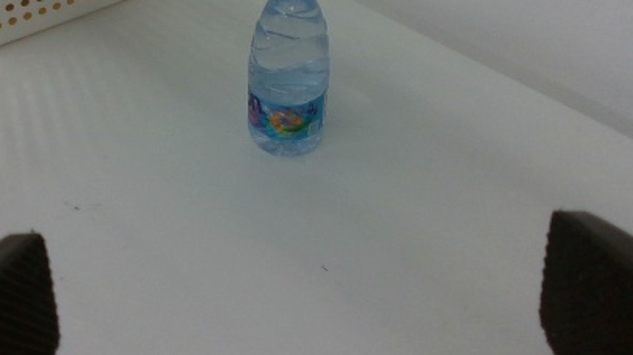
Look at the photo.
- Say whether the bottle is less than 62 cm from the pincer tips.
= Yes
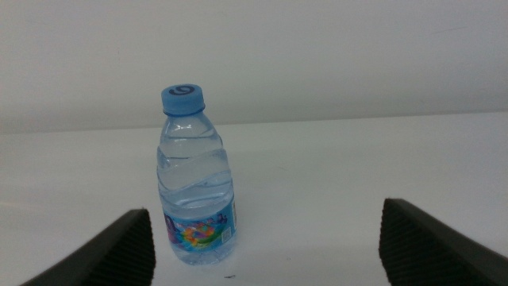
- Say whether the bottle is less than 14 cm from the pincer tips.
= No
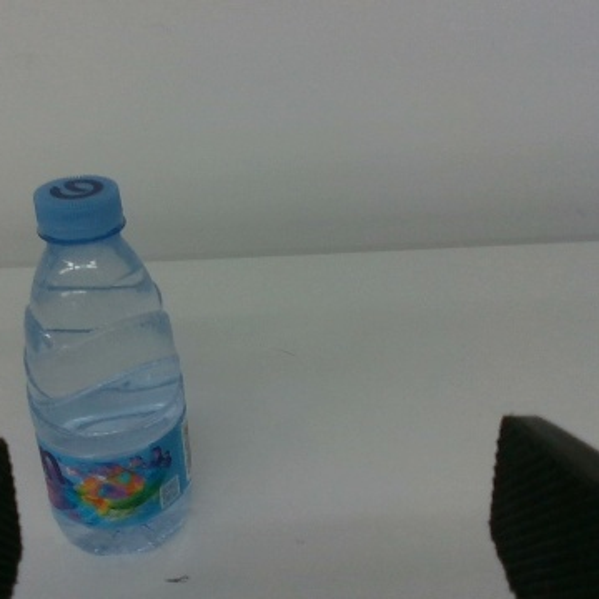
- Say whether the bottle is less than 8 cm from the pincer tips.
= No
